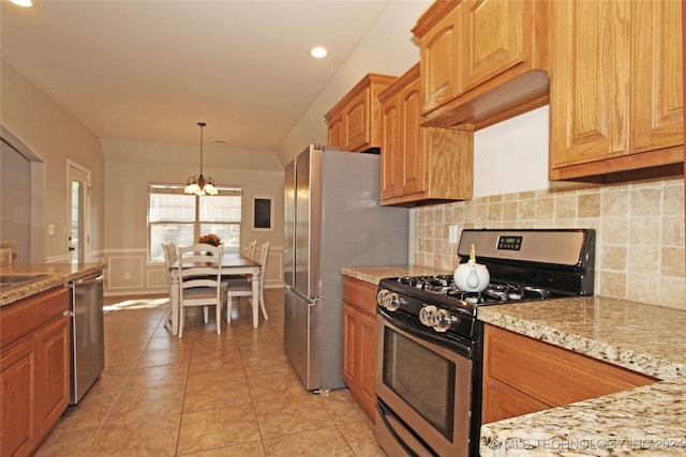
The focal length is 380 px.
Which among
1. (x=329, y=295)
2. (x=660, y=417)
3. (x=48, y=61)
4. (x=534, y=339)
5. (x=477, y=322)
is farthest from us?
(x=48, y=61)

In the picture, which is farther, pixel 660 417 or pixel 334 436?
pixel 334 436

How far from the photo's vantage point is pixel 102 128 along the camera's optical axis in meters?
5.75

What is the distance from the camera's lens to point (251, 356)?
3.42 m

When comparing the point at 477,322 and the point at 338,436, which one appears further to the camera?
the point at 338,436

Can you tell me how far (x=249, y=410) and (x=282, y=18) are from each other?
2809mm

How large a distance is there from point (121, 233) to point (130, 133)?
186cm

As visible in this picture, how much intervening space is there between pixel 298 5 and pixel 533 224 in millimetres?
2194

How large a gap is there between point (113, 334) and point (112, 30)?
3.04 m

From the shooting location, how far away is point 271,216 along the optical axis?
7.62m

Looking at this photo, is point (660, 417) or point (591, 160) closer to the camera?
point (660, 417)

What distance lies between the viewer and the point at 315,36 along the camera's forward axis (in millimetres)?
3117

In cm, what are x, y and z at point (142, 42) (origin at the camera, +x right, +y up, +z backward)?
(-171, 159, -320)

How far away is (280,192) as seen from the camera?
25.2 ft

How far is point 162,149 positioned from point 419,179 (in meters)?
6.00

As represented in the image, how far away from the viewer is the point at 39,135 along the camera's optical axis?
418 centimetres

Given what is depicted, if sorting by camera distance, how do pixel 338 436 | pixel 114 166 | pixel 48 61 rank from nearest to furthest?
pixel 338 436 < pixel 48 61 < pixel 114 166

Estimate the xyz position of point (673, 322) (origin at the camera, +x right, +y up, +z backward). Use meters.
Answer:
(0.97, -0.28, -1.10)

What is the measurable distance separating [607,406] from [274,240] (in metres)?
7.28

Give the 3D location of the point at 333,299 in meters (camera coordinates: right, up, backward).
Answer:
(-0.06, -0.50, -2.64)

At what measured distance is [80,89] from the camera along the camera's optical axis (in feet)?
13.8

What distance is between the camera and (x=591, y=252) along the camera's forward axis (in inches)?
59.9

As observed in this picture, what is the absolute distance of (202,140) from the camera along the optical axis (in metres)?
6.49
